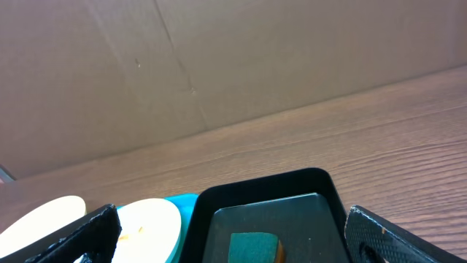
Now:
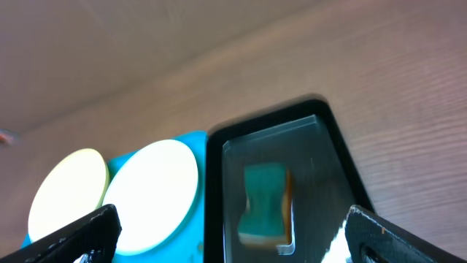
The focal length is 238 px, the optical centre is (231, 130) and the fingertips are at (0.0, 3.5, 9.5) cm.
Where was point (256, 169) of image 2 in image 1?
[244, 238]
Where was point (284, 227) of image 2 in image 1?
out of view
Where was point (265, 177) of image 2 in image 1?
[253, 247]
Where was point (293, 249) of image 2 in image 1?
out of view
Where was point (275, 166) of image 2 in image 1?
[266, 236]
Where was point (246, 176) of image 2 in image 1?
[232, 244]
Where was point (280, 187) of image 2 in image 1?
[269, 262]
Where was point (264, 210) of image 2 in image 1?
out of view
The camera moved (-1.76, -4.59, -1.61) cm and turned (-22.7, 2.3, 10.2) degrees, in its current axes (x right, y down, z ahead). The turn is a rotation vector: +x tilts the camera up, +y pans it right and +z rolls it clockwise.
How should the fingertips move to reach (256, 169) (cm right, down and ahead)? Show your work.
In image 1: (244, 238)
Lens distortion: small
With the camera's turn undone = (244, 238) rotated by (22.7, -2.3, -10.2) degrees = (243, 135)
Parallax in y = 135 - 169 = -34 px
Pixels from centre = 135 - 130 = 5 px
Depth = (focal length * move down - pixels from centre * move ahead) / parallax = (238 * (-4.59) - 5 * (-1.61)) / (-34) = (-1092.42 - (-8.05)) / (-34) = -1084.37 / (-34) = 31.9 cm
Right of the camera = (x - centre x) * depth / focal length = (256 - 231) * 31.9 / 238 = 3.4 cm
Down from the camera = (y - centre y) * depth / focal length = (169 - 130) * 31.9 / 238 = 5.2 cm
From the fingertips = (right, down, depth) - fingertips = (3.4, 5.2, 31.9) - (0.0, 3.5, 9.5) = (3.4, 1.7, 22.4) cm
Between the fingers? no
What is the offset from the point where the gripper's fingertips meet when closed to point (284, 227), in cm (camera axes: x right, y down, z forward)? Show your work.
In image 1: out of view, so can't triangulate
Depth: about 26.5 cm
Right of the camera = (x - centre x) * depth / focal length = (284 - 231) * 26.5 / 238 = 5.9 cm
Down from the camera = (y - centre y) * depth / focal length = (227 - 130) * 26.5 / 238 = 10.8 cm
From the fingertips = (right, down, depth) - fingertips = (5.9, 10.8, 26.5) - (0.0, 3.5, 9.5) = (5.9, 7.3, 17.0) cm
Between the fingers? no
